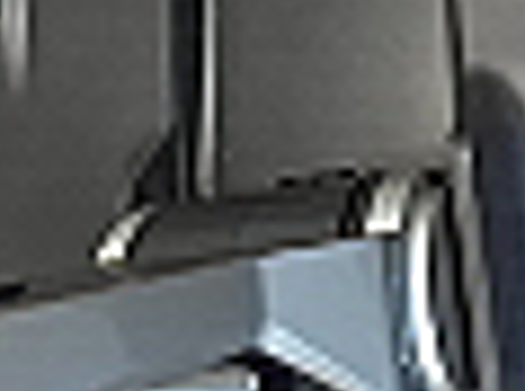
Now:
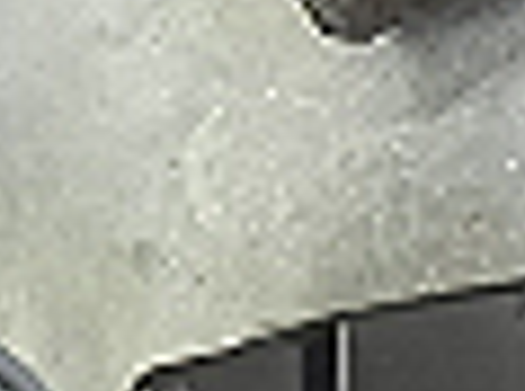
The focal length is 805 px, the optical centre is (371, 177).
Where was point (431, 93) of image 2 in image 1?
out of view
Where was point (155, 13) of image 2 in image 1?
out of view
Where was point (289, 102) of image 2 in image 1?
out of view
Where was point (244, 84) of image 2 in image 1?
out of view
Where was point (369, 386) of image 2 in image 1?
out of view
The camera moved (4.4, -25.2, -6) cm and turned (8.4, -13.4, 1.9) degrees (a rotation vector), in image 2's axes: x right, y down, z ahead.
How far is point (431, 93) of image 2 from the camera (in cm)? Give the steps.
Match in image 1: out of view, so can't triangulate
Estimated depth ≈ 89.2 cm
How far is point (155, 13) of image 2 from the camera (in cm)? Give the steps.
Match in image 1: out of view, so can't triangulate
Estimated depth ≈ 118.3 cm
